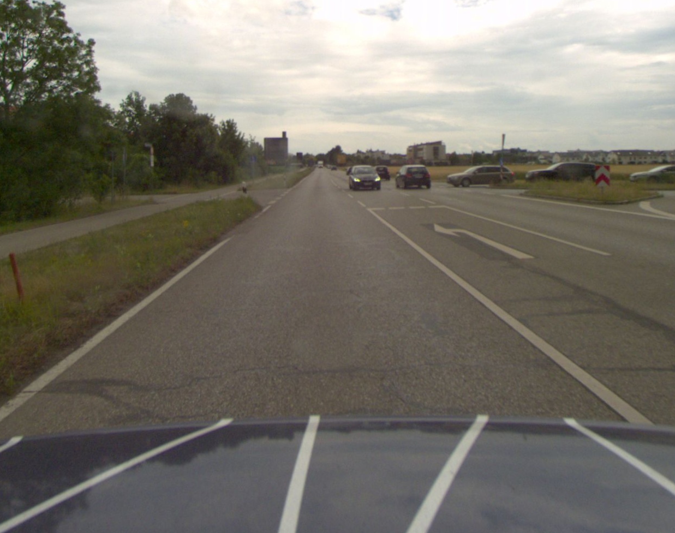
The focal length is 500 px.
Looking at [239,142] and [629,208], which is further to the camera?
[239,142]

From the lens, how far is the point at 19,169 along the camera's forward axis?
15.9 meters

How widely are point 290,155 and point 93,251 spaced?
143 ft

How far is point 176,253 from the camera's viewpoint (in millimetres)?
8876

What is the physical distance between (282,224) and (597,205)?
10856mm

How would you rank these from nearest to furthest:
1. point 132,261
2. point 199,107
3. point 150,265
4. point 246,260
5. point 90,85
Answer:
point 150,265 → point 132,261 → point 246,260 → point 90,85 → point 199,107

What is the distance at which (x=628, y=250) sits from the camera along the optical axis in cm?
955

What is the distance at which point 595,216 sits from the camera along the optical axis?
1485 cm

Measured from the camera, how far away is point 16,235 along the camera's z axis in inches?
539

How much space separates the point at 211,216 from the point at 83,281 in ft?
26.3

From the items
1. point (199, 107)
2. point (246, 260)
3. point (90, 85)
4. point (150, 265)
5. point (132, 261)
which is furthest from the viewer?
point (199, 107)

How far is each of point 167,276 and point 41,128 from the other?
14027 millimetres

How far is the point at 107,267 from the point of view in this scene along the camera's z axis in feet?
27.8

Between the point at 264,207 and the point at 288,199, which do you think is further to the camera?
the point at 288,199

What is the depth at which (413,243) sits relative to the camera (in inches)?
430

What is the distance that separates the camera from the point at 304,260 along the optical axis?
9241mm

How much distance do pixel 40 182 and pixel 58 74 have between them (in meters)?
4.16

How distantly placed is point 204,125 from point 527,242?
3745 cm

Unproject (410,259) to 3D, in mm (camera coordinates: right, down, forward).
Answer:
(1274, -170, 9033)

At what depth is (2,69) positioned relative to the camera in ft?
55.6

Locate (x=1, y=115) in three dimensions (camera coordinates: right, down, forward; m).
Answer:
(-11.72, -5.18, 16.07)

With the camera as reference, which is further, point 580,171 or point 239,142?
point 239,142

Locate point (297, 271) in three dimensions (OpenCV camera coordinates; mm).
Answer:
(-674, 50, 8260)
